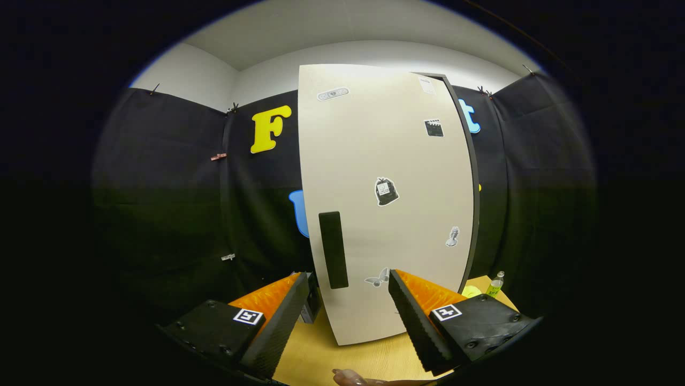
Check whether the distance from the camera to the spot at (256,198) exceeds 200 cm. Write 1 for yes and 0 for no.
0

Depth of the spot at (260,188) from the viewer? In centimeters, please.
About 82.6 cm.

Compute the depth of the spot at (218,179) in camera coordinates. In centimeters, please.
About 79.5 cm.

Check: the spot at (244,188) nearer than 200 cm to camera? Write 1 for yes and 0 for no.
1

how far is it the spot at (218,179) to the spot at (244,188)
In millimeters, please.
About 193 mm.

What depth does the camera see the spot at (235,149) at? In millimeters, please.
About 816 mm.

